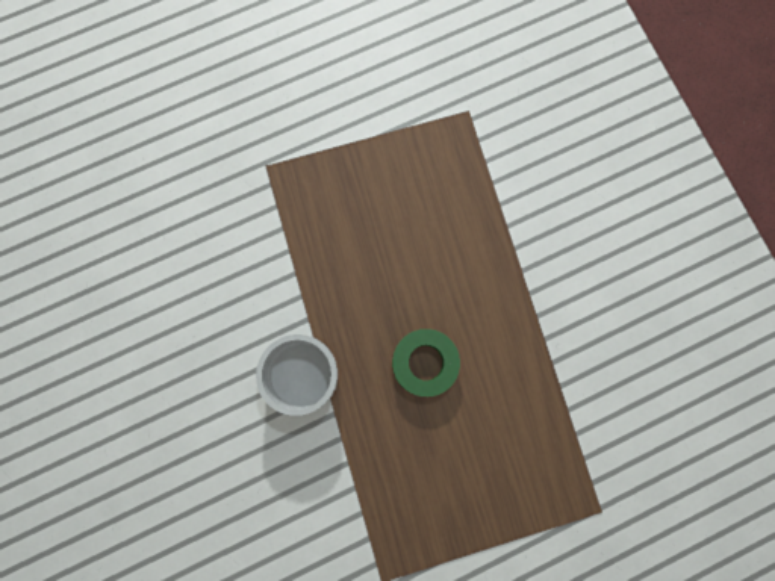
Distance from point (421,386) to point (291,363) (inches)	4.7
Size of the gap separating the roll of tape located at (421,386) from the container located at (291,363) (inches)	1.9
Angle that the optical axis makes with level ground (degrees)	81
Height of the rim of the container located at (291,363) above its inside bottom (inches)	1.6
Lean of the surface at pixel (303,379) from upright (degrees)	90
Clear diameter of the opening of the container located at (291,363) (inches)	2.3
